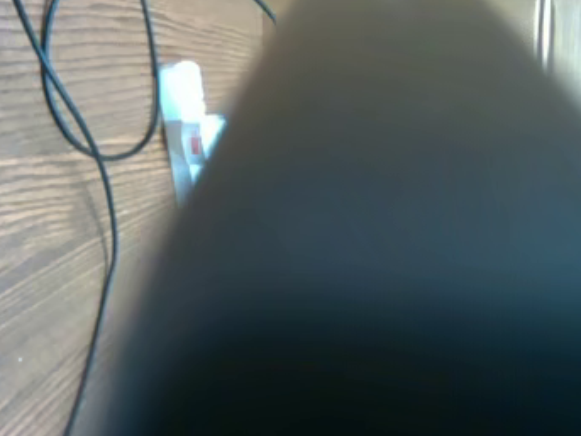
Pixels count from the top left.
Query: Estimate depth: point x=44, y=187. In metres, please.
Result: 0.433
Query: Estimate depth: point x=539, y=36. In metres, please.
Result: 0.809
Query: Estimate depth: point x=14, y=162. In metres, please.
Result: 0.404
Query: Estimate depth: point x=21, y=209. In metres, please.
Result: 0.408
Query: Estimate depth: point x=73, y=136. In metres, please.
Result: 0.463
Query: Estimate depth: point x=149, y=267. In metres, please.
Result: 0.575
